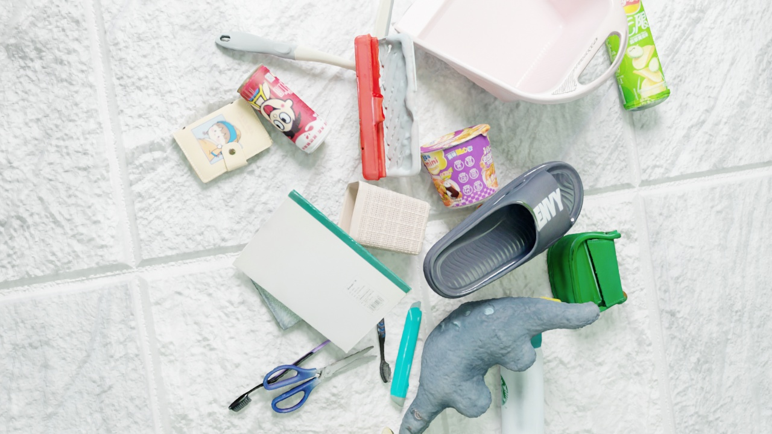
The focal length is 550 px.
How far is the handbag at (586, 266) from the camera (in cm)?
88.4
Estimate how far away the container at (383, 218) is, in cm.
79.7
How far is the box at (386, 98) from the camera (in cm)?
78.7
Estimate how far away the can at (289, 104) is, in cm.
77.9
